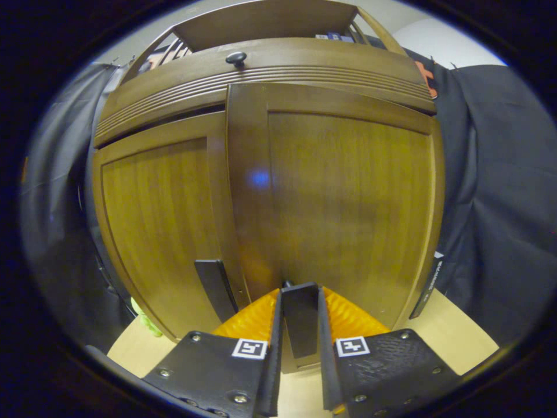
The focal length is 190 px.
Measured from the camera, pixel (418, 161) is 16.4 cm away.
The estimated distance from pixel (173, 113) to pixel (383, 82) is 24.5 cm.
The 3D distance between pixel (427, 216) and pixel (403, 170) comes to 8.8 cm.
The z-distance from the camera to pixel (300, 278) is 17.4 cm.
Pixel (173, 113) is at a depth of 16.1 cm.
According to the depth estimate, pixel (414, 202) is 17.6 cm from the camera.
